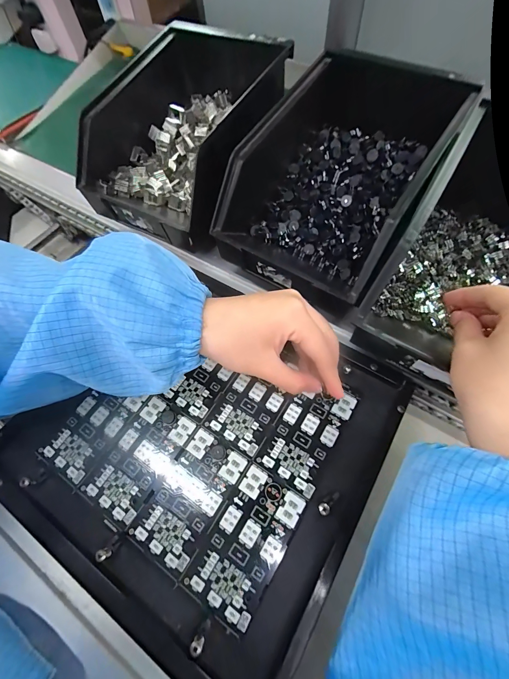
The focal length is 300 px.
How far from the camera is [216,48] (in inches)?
13.54

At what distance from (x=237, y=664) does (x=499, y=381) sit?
0.803 ft

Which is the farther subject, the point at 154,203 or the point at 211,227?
the point at 154,203

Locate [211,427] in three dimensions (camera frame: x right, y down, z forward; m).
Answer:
(-0.040, 0.080, 0.272)

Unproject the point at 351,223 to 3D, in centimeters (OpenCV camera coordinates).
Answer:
(10.3, -12.4, 31.6)

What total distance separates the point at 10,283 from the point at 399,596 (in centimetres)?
27.9

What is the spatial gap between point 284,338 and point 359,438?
13.0cm

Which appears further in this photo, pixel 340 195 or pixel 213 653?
pixel 340 195

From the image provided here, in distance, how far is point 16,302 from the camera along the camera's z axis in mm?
188

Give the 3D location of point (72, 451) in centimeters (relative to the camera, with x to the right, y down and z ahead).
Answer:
(-16.5, 10.1, 26.9)

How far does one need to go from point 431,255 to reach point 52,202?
0.528 metres

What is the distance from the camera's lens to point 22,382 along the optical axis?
0.629 feet

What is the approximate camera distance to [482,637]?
0.418 ft

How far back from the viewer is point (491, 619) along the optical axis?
0.413ft

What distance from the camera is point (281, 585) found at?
218 millimetres

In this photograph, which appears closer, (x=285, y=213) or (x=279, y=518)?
(x=279, y=518)

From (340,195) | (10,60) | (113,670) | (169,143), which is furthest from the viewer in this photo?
(10,60)

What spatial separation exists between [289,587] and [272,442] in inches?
4.02

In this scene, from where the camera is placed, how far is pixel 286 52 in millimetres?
313

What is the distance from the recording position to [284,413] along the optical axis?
0.275m

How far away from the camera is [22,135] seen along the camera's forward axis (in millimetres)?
529

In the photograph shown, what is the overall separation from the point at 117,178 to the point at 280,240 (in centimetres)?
19.9

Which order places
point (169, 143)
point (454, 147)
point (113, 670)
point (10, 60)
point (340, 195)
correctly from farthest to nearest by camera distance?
point (10, 60)
point (169, 143)
point (340, 195)
point (454, 147)
point (113, 670)
